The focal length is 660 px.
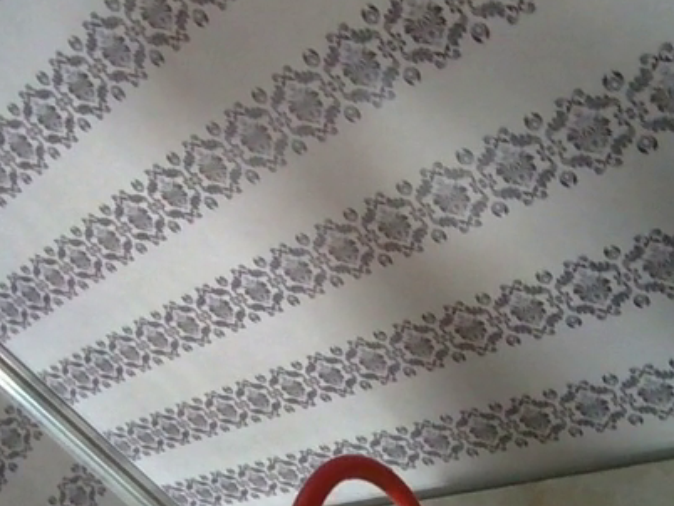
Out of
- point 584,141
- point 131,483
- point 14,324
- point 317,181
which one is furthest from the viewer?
point 131,483

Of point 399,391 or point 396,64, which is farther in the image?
point 399,391

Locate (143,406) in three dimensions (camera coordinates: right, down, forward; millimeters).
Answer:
(-271, 215, 893)

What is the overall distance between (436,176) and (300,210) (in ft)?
0.438

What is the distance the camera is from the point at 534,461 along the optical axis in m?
0.726

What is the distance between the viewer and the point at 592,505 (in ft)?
2.154

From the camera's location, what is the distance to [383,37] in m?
0.514

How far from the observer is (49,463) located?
92.0 cm

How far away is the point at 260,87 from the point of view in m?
0.567

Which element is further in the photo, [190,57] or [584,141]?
[190,57]

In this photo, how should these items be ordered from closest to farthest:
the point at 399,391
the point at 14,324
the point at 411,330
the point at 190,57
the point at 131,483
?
the point at 190,57
the point at 411,330
the point at 399,391
the point at 14,324
the point at 131,483

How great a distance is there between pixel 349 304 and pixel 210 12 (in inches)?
12.04

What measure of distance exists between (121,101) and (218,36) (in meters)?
0.126

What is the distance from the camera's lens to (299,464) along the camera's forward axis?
86.4 centimetres

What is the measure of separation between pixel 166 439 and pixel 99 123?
1.626 feet

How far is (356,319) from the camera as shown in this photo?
0.689 m

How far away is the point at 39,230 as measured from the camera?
0.743 meters

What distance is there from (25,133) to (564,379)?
23.51 inches

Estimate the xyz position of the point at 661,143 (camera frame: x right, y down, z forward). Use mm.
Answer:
(234, -79, 504)

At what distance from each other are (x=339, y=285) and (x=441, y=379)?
15.1cm

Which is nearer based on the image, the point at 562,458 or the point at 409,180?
the point at 409,180

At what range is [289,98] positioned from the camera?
1.855ft

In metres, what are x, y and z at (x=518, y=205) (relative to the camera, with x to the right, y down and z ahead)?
(0.149, -0.039, 0.563)
